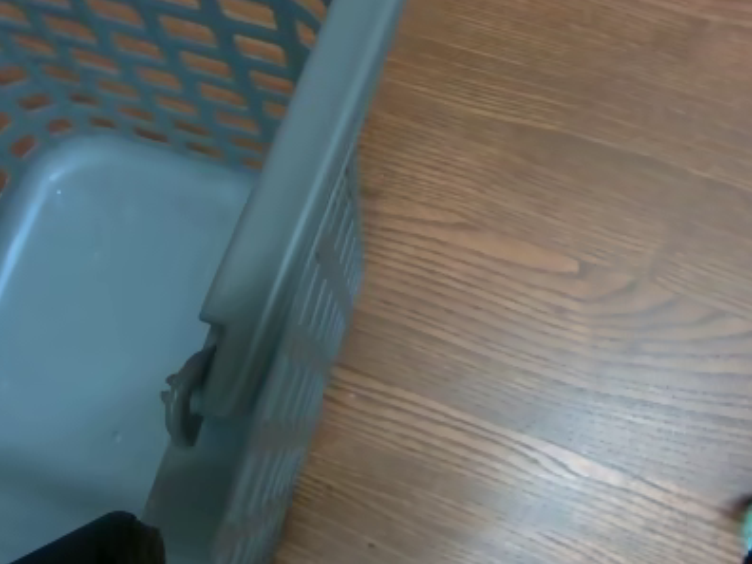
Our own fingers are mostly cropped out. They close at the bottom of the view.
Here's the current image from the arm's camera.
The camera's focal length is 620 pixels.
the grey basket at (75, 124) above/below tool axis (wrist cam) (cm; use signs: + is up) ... 2.1
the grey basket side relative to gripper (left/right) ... left
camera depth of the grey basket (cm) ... 38.8
